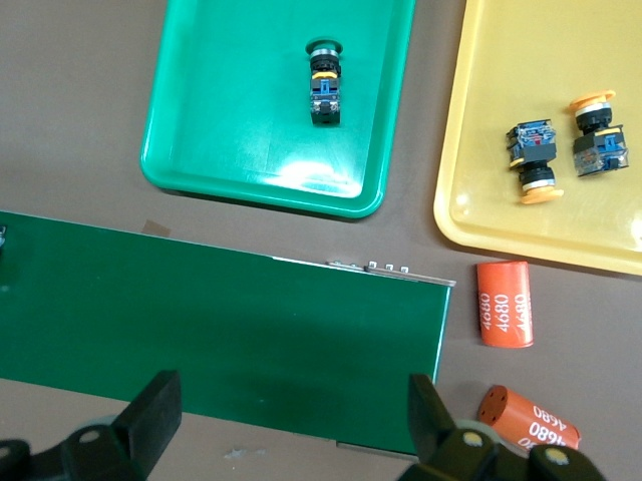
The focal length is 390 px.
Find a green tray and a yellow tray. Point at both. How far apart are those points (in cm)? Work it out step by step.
Green tray: pixel (231, 132), depth: about 41.7 cm
Yellow tray: pixel (532, 55), depth: about 40.7 cm
Offset across the image: about 33.0 cm
Depth offset = 41.7 - 40.7 = 1.0 cm
Total distance = sqrt(offset across the image^2 + depth offset^2) = sqrt(33.0^2 + 1.0^2) = 33.0 cm
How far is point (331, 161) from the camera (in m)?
0.41
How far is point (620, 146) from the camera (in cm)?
37.0
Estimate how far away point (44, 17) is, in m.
0.43
